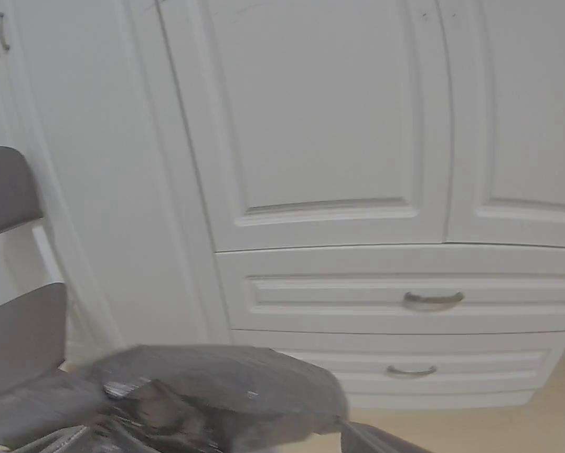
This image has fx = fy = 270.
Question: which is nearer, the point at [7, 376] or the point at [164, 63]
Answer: point at [7, 376]

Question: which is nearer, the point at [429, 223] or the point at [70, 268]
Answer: point at [429, 223]

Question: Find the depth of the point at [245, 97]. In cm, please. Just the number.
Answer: 40.1

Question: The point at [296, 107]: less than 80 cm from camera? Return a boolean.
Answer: True

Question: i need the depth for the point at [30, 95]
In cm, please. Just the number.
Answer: 40.7

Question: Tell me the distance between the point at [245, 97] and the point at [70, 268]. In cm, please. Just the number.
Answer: 58.5

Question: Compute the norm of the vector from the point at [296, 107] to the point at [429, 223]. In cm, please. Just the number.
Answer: 26.5

